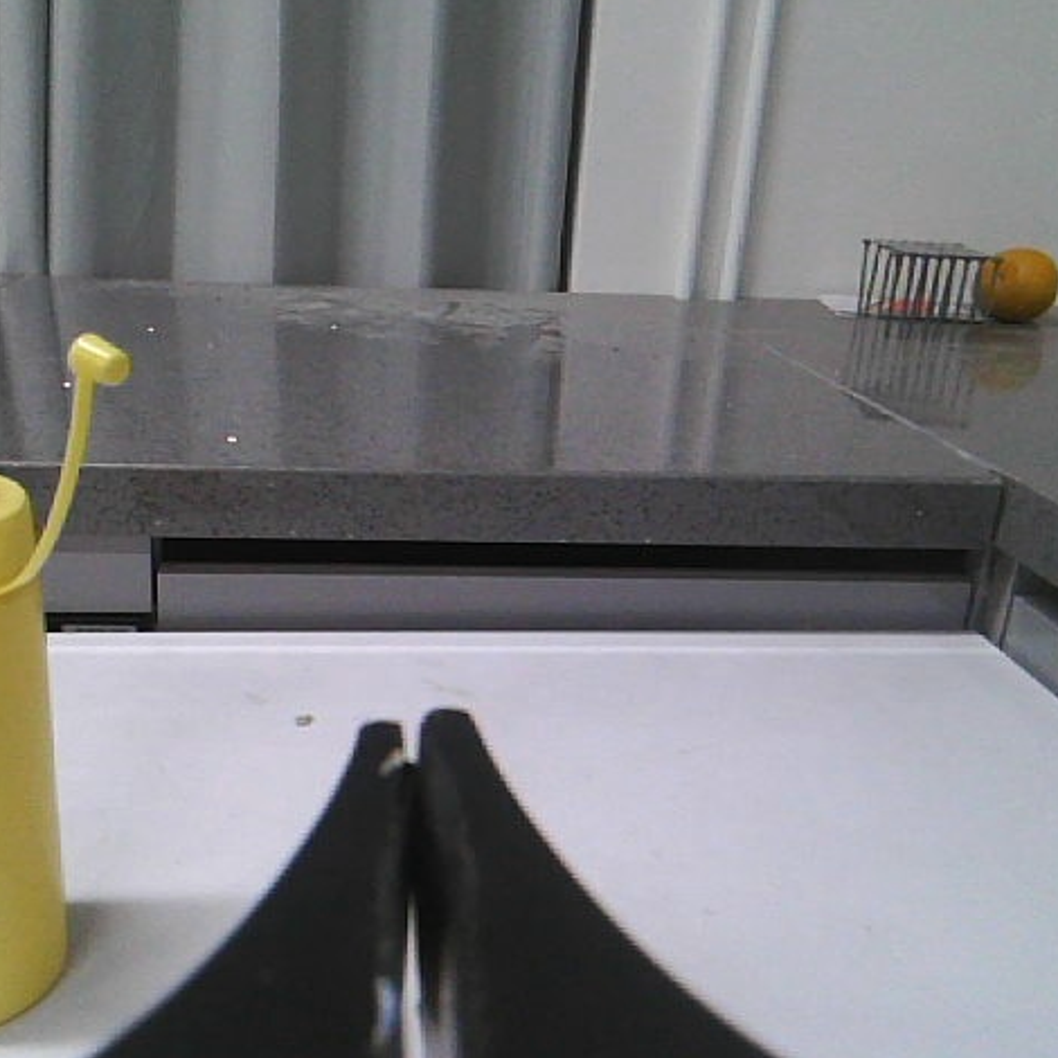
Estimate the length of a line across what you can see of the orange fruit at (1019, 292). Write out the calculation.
Actual size ≈ 6.9 cm
Edge pixels: (1019, 248), (1019, 323)
Apparent size = 323 − 248 = 75 px
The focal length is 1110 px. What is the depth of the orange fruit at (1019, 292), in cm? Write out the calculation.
Distance from the camera = focal length × actual size / apparent size = 1110 × 6.9 / 75 = 102.1 cm
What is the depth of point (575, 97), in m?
1.139
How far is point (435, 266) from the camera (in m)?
1.173
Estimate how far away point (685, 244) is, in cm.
115.4
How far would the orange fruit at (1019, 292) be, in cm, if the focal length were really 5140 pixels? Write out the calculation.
Distance from the camera = focal length × actual size / apparent size = 5140 × 6.9 / 75 = 472.9 cm
